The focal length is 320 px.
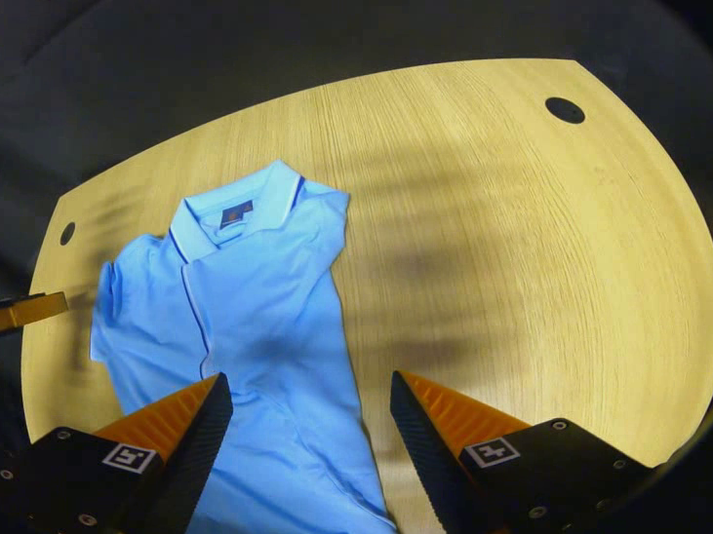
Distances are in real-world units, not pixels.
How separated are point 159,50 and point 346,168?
295mm

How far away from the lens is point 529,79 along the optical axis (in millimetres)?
323

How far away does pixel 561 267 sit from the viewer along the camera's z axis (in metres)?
0.238

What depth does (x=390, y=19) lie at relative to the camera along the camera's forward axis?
26.3cm

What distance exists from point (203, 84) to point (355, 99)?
0.217 m

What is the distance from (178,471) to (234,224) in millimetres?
286

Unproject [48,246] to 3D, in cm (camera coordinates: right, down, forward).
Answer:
(-64.0, -3.7, 41.5)

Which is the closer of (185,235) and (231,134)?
(185,235)

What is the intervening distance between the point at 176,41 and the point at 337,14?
198 millimetres

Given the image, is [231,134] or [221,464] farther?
[231,134]

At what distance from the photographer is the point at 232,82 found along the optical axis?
0.339 meters

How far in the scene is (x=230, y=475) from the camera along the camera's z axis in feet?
0.683

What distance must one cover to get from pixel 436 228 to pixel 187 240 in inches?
10.37

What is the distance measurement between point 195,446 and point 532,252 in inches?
11.11

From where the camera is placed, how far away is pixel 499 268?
250 millimetres

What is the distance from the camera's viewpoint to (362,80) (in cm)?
37.8

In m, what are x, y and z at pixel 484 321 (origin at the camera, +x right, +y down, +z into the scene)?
(0.105, 0.050, 0.238)

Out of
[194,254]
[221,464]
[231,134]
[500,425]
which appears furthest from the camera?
[231,134]

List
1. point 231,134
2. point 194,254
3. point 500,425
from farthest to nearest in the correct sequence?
point 231,134
point 194,254
point 500,425

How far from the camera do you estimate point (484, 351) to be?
229mm

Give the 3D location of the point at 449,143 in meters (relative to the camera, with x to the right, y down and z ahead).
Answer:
(0.106, -0.149, 0.307)

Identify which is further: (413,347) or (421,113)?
(421,113)

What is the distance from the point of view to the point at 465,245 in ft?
0.867
